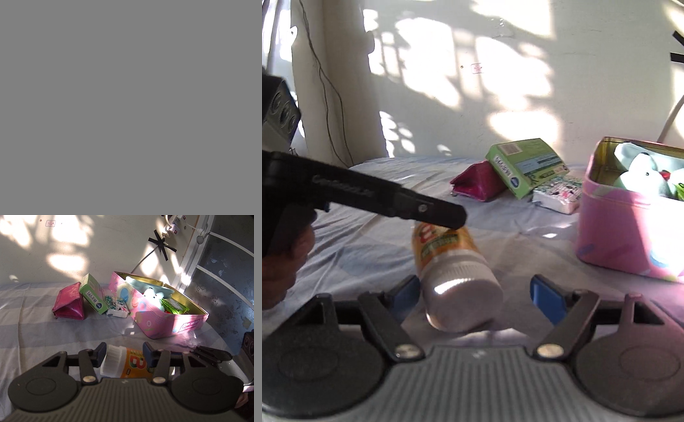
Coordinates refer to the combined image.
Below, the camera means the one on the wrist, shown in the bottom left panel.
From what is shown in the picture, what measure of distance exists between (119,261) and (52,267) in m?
0.27

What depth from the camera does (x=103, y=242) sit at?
1.228 feet

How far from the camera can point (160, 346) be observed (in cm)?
25.3

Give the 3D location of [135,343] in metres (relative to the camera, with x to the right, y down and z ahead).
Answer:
(0.024, 0.053, 0.240)

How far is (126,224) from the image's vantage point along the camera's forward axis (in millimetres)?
360

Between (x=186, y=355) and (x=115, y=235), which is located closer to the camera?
(x=186, y=355)

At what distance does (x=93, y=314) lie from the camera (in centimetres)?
27.3

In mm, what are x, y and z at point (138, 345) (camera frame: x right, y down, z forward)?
(30, 56, 238)

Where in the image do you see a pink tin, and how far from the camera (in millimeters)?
[158,317], 240 millimeters

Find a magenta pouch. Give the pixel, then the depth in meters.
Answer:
(70, 304), 0.227 meters

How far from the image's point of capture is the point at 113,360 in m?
0.14

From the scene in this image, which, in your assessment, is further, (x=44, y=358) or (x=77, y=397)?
(x=44, y=358)

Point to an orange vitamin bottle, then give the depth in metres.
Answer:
(127, 363), 0.134 metres

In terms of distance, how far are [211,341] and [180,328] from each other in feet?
0.68

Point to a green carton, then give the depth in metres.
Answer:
[93,296], 0.243 metres

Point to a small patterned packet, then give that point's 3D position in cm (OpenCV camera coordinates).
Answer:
(117,308), at (-1.6, -2.3, 29.1)

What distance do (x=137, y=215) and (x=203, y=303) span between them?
2.016ft

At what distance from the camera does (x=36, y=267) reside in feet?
0.98

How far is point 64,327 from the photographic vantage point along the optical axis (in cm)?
20.9

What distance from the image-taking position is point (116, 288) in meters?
0.39

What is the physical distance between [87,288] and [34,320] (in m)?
0.13

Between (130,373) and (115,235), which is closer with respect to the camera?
(130,373)
